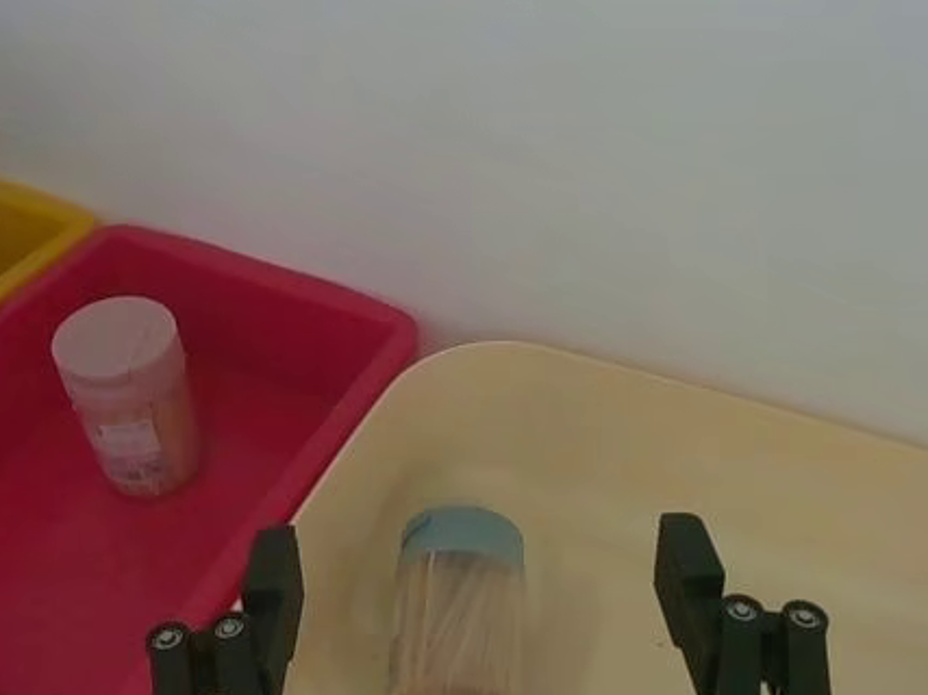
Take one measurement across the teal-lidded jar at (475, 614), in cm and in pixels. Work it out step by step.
Actual size ≈ 5.0 cm
Edges: (393, 611), (525, 617)
Size in the image = sqrt((525 - 393)^2 + (617 - 611)^2) = 132 px
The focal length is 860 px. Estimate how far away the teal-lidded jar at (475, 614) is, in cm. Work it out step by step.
Depth = focal length * actual size / size in the image = 860 * 5.0 / 132 = 32.6 cm
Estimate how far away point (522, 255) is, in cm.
35.0
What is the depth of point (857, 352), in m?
0.316
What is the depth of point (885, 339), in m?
0.308
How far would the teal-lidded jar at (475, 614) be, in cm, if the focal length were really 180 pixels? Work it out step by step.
Depth = focal length * actual size / size in the image = 180 * 5.0 / 132 = 6.8 cm
